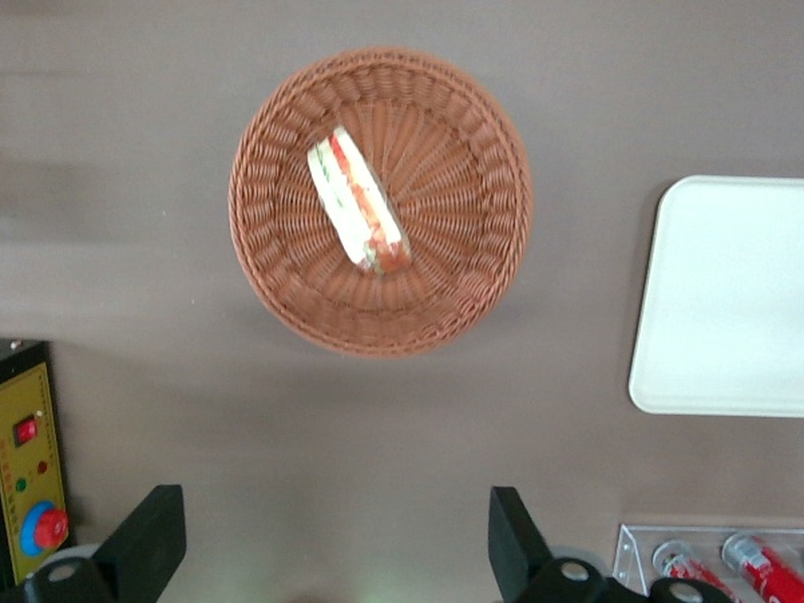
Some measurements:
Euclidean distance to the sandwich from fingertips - 33.6 centimetres.
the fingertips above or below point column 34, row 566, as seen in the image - Above.
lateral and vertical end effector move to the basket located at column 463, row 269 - Right 10.4 centimetres / up 4.8 centimetres.
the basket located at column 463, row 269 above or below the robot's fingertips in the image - Above.
